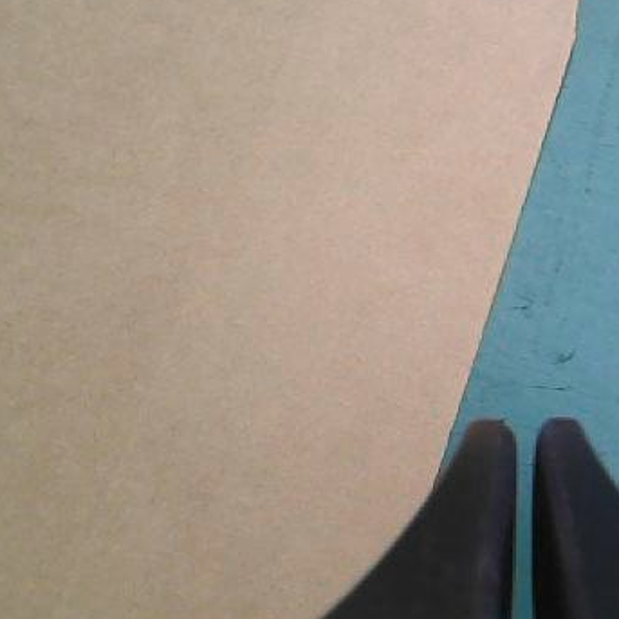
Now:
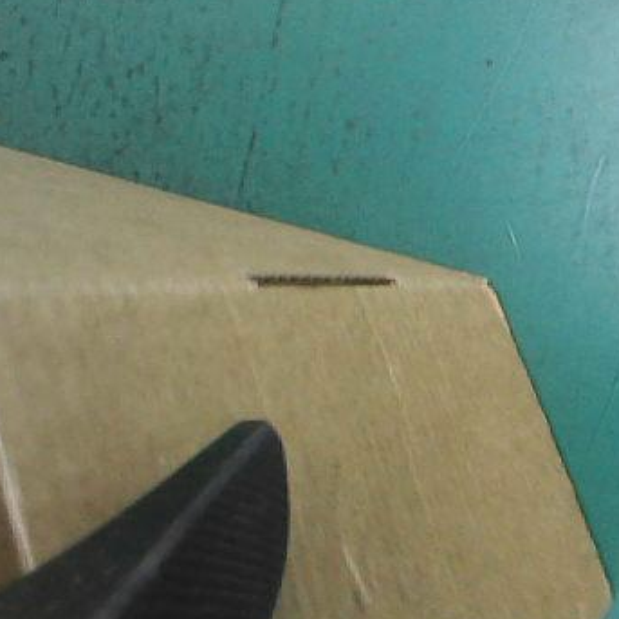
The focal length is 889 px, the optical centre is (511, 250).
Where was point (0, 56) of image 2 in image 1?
out of view
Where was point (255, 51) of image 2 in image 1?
out of view
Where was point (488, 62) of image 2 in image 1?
out of view
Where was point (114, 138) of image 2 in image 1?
out of view
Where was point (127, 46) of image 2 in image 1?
out of view
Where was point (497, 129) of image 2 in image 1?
out of view
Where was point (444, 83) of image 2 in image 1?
out of view
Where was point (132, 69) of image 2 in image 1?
out of view
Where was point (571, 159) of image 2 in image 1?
out of view
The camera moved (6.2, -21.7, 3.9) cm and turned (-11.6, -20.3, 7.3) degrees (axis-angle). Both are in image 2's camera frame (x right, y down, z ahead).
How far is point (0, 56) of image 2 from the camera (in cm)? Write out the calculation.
In image 1: out of view, so can't triangulate
Depth by eye ≈ 34.4 cm
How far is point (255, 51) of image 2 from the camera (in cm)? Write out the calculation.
In image 1: out of view, so can't triangulate
Depth by eye ≈ 30.8 cm
